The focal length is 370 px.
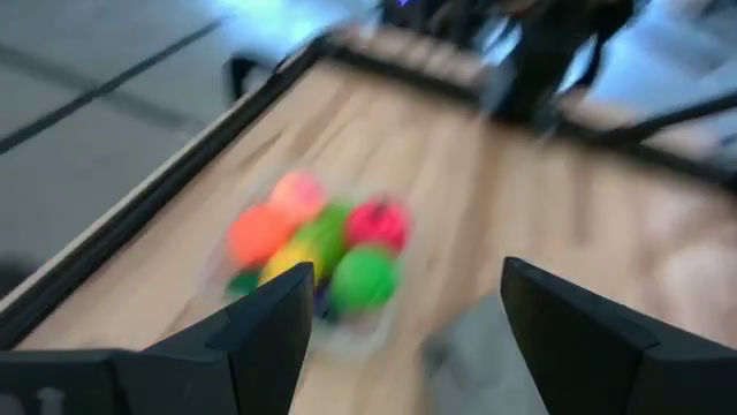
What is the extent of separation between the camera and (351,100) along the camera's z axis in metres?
0.617

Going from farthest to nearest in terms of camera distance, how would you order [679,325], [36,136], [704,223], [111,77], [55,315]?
[111,77] > [36,136] > [704,223] > [679,325] > [55,315]

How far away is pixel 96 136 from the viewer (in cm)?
164.5

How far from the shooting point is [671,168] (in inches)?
24.89

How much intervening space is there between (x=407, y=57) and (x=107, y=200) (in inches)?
52.03

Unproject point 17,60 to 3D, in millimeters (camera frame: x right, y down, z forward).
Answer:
(-1829, -778, 1912)

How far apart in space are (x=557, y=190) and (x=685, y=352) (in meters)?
0.546

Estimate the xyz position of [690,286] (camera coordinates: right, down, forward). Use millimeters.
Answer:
(402, 95, 466)

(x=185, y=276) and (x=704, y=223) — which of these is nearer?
(x=185, y=276)

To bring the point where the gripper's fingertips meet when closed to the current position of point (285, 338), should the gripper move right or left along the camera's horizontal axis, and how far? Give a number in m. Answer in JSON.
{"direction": "left", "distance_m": 0.029}

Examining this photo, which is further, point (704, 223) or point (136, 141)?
point (136, 141)

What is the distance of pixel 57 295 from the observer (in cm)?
32.6

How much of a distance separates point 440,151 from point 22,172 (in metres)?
1.730

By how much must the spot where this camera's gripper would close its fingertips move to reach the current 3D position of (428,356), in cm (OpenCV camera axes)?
(4.1, 11.1, 22.4)

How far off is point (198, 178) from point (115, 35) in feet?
7.978

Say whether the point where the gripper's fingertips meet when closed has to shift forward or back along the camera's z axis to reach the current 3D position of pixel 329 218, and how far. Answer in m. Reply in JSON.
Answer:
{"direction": "forward", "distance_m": 0.249}

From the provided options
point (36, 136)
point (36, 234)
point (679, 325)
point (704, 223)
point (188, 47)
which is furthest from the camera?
point (188, 47)

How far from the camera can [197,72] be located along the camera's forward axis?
2.102 m

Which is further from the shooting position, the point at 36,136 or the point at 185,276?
the point at 36,136

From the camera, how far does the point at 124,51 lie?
6.964 feet

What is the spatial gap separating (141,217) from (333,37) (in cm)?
51.4

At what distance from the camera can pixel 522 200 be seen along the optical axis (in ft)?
1.715

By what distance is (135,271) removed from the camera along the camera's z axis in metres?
0.361

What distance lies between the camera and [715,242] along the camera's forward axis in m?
0.531

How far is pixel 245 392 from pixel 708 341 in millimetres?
77

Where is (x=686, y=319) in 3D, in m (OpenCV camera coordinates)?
(0.367, 0.127, 0.431)

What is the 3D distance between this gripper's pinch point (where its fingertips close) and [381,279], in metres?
0.182
